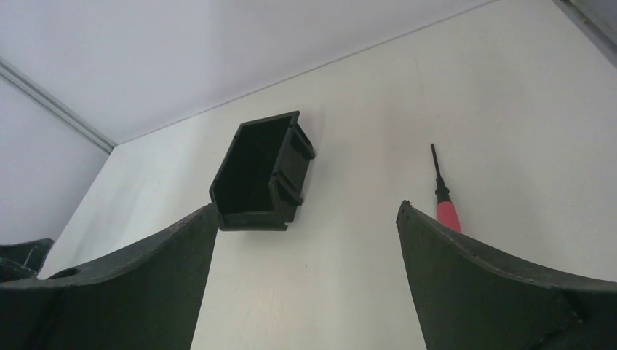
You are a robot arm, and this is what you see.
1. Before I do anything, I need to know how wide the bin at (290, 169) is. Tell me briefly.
Looks like 134 mm.
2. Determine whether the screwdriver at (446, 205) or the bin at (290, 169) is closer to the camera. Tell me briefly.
The screwdriver is closer.
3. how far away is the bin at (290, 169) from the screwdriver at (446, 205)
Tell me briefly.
About 211 mm apart.
